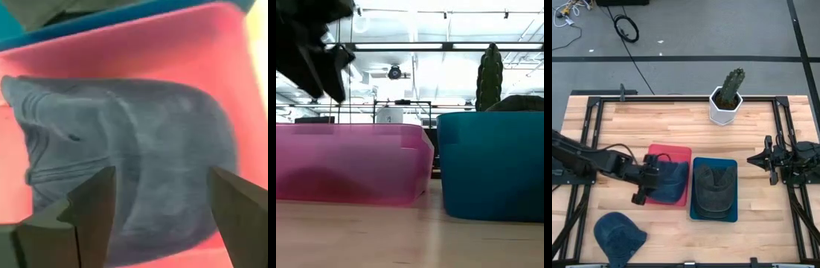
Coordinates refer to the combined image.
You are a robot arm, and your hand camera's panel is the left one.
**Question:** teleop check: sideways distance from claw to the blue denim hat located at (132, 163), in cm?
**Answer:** Probably 1.6 centimeters left.

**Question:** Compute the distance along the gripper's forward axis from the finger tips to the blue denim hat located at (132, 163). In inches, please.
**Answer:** Around 2.3 inches to go.

